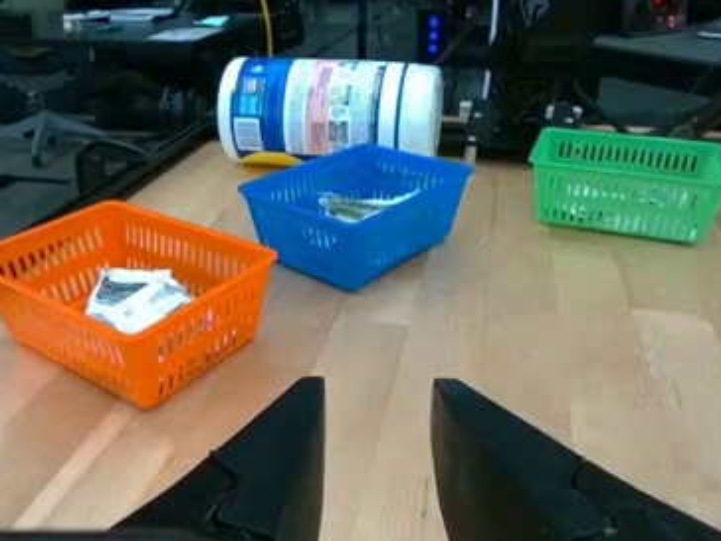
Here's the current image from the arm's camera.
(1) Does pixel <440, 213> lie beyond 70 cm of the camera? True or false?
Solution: False.
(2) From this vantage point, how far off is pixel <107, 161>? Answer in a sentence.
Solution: Looking through the camera, pixel <107, 161> is about 64.2 cm away.
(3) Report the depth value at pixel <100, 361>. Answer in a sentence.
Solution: The distance between the lens and pixel <100, 361> is 32.0 cm.
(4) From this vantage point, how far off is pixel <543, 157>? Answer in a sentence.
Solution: The estimated depth of pixel <543, 157> from the camera is 58.0 cm.
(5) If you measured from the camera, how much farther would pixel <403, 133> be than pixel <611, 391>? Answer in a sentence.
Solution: Depth-wise, pixel <403, 133> exceeds pixel <611, 391> by 25.8 cm.
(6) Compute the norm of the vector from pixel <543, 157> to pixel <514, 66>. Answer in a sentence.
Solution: Measured point to point, pixel <543, 157> and pixel <514, 66> are 14.5 cm apart.
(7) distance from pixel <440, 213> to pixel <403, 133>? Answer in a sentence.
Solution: Measured in 3D, the distance from pixel <440, 213> to pixel <403, 133> is 14.3 cm.
